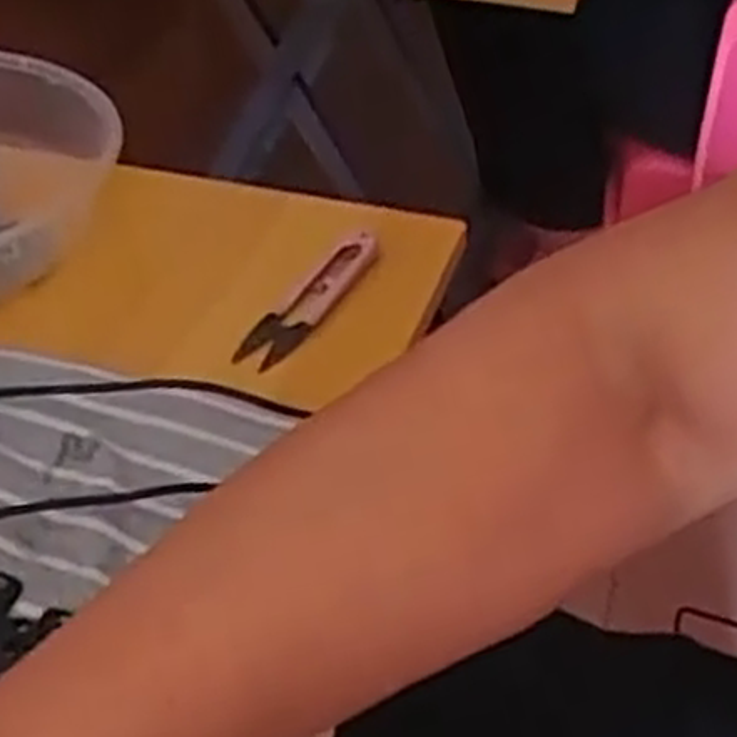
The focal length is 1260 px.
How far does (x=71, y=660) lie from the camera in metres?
0.297

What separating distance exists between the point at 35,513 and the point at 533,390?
23.7 centimetres

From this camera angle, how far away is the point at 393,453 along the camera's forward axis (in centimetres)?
30.7

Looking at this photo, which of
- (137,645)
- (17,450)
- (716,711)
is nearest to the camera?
(137,645)

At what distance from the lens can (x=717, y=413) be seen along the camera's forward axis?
0.307 metres

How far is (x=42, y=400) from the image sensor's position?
516 millimetres

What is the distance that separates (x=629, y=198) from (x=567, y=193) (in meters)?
0.054

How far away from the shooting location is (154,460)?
1.648 feet

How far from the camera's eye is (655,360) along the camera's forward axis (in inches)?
11.98

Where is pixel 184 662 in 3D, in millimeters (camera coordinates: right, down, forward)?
(-41, 67, 295)

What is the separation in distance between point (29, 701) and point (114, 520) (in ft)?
0.606

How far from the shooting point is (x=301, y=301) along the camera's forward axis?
58.6 centimetres

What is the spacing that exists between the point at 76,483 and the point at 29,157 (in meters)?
0.262

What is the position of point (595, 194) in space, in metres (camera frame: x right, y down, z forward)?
(0.199, -0.152, 1.092)

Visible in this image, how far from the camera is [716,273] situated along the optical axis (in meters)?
0.298

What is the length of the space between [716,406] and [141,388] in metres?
0.273

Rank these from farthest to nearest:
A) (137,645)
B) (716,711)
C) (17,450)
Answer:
(17,450), (716,711), (137,645)

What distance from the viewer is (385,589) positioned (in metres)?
0.302

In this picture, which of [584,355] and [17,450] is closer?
[584,355]

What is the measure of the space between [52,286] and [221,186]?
0.370 ft

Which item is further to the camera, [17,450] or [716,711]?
[17,450]

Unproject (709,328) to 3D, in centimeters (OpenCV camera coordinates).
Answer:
(8.1, -1.0, 29.7)

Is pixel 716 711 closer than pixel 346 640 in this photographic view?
No
